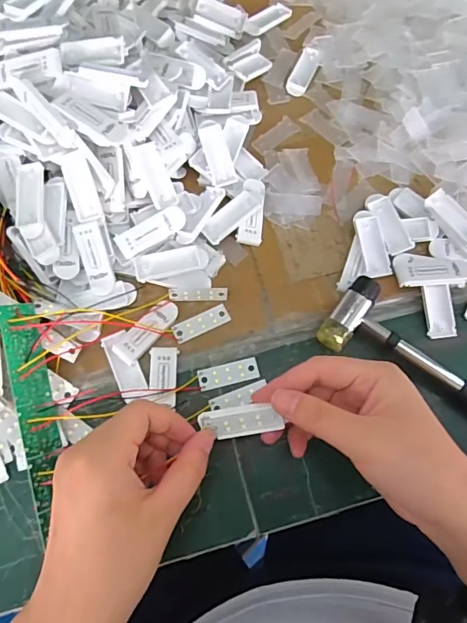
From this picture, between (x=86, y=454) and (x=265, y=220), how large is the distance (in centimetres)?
23.8

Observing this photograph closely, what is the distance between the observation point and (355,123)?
41.4 centimetres

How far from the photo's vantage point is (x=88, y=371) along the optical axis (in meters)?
0.348

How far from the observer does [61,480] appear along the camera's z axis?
238mm

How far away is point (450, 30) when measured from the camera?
0.426 meters

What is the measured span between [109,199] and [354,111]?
234 mm

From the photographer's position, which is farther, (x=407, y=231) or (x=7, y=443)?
(x=407, y=231)

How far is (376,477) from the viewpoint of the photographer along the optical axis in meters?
0.248

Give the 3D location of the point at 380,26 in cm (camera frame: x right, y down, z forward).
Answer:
(14.4, -27.8, 44.0)

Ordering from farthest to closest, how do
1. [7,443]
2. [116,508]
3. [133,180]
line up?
1. [133,180]
2. [7,443]
3. [116,508]

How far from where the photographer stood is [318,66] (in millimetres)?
443

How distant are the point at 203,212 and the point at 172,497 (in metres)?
0.223

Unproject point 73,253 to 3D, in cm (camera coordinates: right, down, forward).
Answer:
(-12.6, -4.5, 35.3)

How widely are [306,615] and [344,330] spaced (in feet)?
0.696

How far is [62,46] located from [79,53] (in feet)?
0.045

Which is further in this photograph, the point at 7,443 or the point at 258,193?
the point at 258,193

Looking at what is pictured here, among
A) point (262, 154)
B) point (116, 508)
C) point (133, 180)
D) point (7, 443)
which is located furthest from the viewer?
point (262, 154)

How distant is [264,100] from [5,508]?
0.404 m

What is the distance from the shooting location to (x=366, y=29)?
0.441 m

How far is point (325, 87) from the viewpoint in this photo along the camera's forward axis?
1.430ft

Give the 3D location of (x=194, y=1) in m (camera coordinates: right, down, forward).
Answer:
(-0.039, -0.309, 0.450)

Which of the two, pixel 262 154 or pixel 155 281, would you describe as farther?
pixel 262 154

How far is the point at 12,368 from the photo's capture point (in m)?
0.309
